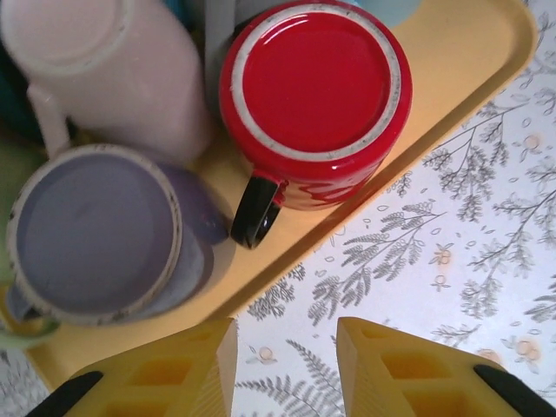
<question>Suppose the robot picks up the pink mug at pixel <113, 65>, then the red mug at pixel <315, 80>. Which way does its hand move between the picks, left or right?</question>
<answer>Right</answer>
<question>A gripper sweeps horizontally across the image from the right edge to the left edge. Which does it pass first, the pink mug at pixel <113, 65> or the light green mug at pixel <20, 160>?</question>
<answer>The pink mug</answer>
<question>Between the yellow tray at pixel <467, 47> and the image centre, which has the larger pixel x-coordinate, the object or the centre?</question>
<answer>The object</answer>
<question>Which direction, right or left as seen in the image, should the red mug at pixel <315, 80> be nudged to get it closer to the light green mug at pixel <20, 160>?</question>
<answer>Left</answer>
